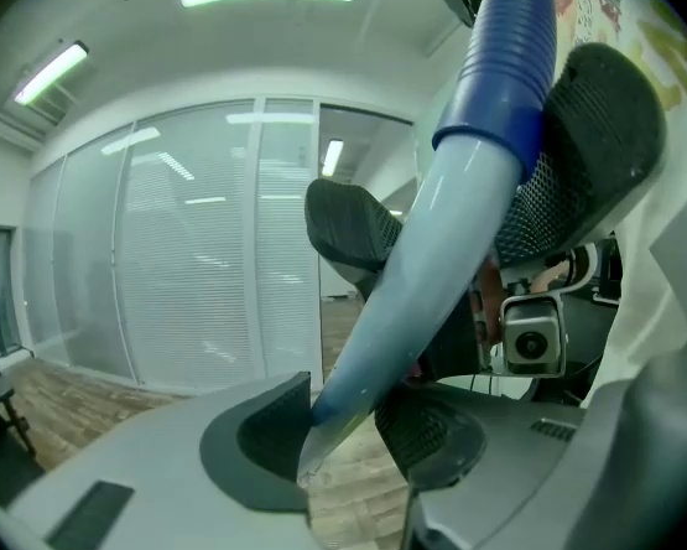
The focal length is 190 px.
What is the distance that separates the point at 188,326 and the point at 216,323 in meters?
0.23

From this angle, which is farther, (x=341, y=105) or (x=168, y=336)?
(x=341, y=105)

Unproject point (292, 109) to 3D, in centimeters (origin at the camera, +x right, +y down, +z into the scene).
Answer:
(-40.2, -134.9, 121.1)

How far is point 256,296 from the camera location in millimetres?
1252

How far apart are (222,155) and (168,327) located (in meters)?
1.37

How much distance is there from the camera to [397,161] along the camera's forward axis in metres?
2.64

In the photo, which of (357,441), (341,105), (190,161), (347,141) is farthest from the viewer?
(347,141)

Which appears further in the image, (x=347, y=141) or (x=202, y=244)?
(x=347, y=141)

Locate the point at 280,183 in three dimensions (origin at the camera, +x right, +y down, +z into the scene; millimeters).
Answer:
(-453, -663, 1244)

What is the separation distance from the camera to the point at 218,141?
1.10 metres

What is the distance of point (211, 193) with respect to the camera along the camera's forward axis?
3.691 ft

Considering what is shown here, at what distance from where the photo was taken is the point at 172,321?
1.10 m

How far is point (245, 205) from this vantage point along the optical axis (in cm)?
119.2

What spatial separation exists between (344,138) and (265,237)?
270.9 centimetres

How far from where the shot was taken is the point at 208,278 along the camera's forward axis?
116.2 cm

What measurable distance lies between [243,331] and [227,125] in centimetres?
160.6

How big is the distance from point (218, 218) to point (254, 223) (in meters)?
0.27

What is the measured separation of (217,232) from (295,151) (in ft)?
2.71

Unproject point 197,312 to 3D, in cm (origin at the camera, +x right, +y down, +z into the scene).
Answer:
(-107.0, 27.3, 114.8)

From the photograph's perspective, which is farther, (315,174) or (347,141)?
(347,141)

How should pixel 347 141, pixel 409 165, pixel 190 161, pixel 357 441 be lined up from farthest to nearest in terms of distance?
pixel 347 141 > pixel 409 165 > pixel 190 161 > pixel 357 441

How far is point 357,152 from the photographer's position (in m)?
3.29

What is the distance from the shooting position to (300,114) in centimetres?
123.0
